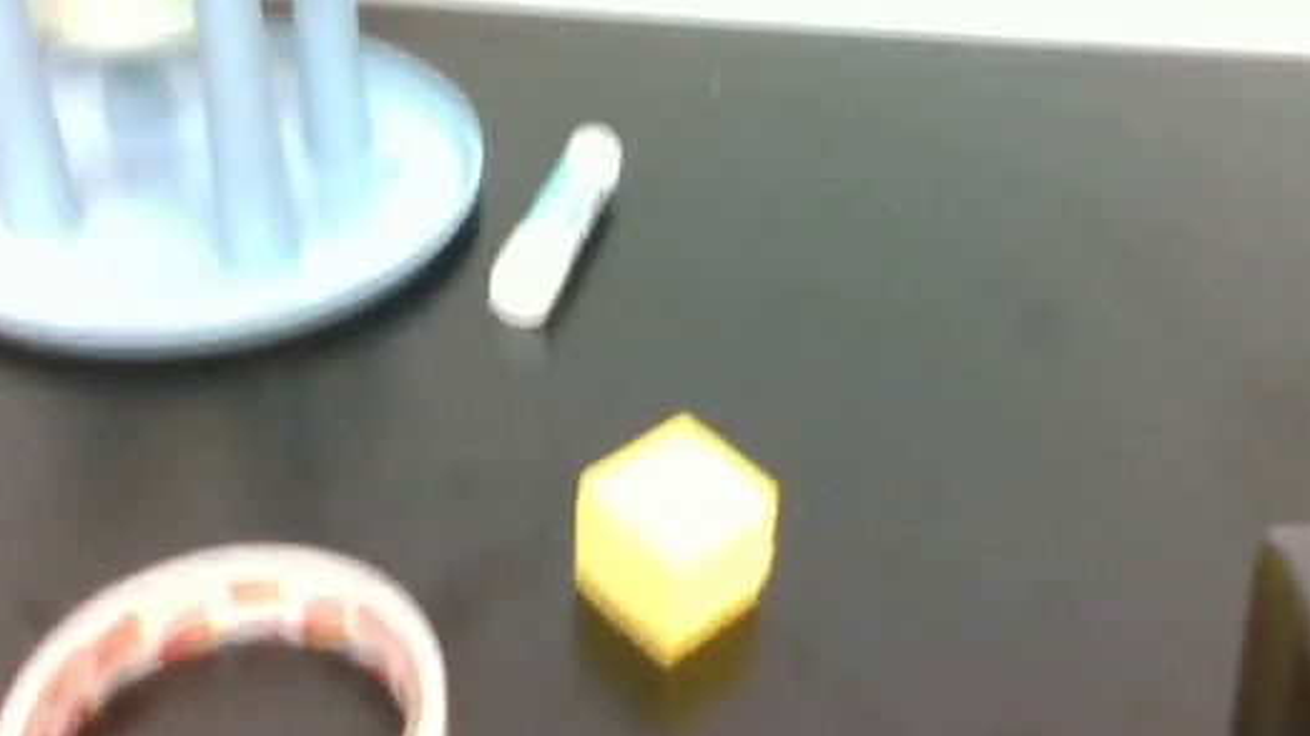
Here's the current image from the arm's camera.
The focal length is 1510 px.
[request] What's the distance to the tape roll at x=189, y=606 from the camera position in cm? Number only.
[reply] 39.0
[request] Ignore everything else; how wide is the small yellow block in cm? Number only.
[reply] 6.0
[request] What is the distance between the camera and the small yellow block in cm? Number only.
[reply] 39.6
